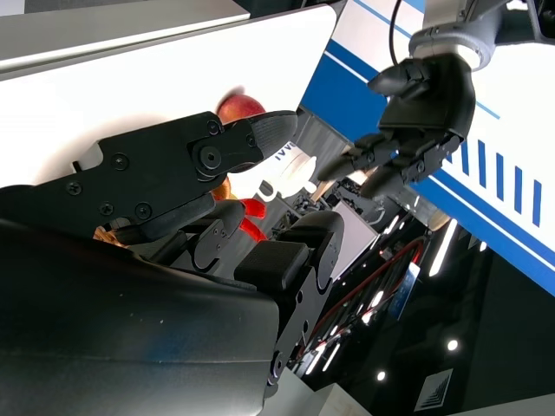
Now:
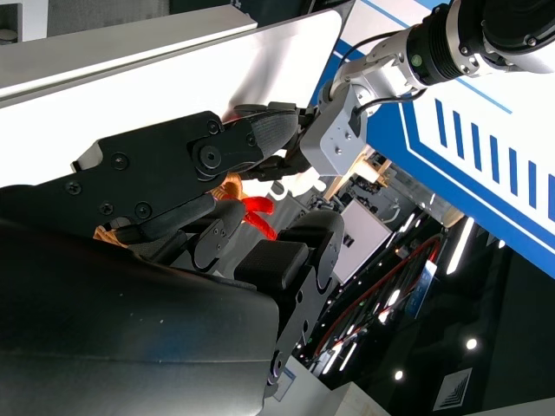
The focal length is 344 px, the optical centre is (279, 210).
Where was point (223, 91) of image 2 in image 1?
[212, 85]
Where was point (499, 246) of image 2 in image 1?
[481, 249]
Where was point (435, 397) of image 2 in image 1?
[417, 398]
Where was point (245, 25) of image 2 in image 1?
[239, 15]
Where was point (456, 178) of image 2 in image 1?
[444, 182]
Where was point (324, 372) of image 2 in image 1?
[307, 372]
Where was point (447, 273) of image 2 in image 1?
[430, 275]
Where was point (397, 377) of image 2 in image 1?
[379, 378]
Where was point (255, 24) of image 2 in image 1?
[248, 15]
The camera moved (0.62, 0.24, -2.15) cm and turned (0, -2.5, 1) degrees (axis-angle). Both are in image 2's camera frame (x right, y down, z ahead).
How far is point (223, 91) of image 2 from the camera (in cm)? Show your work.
Same point in image 1: (212, 85)
Lens distortion: small
Corrected for the turn = (212, 85) rotated by (0, 2.5, -1) degrees = (225, 87)
Disparity in y = 87 − 91 = -4 px, too small to triangulate
Depth ≈ 40.5 cm
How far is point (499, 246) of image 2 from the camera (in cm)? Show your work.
Same point in image 1: (481, 249)
Lens distortion: small
Corrected for the turn = (481, 249) rotated by (0, 2.5, -1) degrees = (502, 246)
Disparity in x = 502 − 499 = 3 px, too small to triangulate
Depth ≈ 415.8 cm
